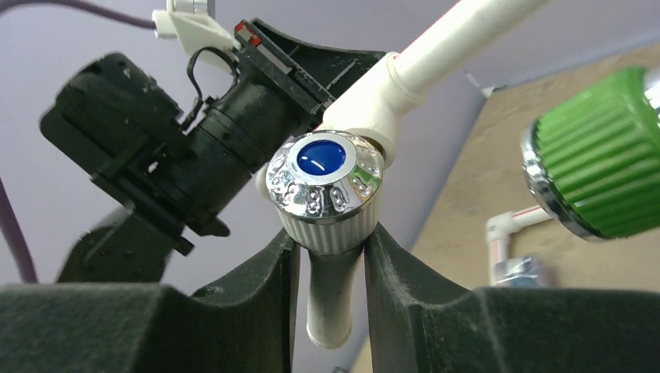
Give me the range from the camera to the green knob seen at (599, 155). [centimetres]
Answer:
approximately 7.2 centimetres
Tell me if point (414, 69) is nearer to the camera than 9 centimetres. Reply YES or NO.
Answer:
NO
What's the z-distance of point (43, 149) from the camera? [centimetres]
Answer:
approximately 47.9 centimetres
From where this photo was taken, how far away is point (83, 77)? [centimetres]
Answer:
approximately 19.5 centimetres
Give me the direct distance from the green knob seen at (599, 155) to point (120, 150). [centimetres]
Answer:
approximately 24.0 centimetres
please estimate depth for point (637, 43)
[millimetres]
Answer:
approximately 551 millimetres
